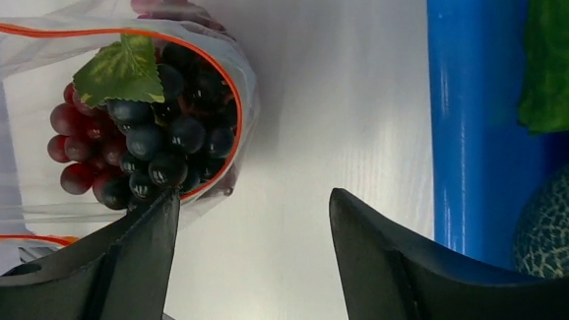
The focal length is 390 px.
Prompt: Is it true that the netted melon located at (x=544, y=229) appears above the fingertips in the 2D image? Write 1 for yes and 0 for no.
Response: 0

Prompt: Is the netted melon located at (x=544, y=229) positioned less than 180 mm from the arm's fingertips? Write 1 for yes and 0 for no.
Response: 1

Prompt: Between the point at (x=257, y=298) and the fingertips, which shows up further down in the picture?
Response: the point at (x=257, y=298)

